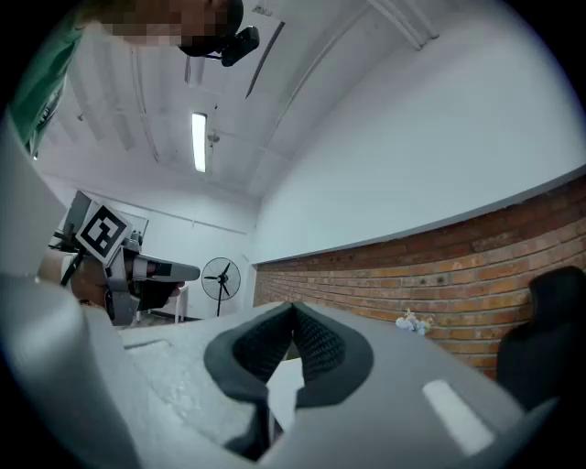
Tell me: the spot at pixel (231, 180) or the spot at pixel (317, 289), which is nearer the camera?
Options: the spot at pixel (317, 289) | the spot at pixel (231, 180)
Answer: the spot at pixel (317, 289)
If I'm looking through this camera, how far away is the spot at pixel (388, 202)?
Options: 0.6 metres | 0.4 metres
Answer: 0.6 metres
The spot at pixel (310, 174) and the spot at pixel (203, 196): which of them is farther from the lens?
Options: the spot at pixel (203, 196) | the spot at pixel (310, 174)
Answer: the spot at pixel (203, 196)
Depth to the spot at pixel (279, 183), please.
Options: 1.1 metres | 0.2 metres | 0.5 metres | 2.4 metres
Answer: 2.4 metres
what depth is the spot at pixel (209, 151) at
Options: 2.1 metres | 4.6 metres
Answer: 2.1 metres
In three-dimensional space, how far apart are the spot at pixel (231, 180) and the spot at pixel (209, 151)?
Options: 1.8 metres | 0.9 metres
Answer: 0.9 metres
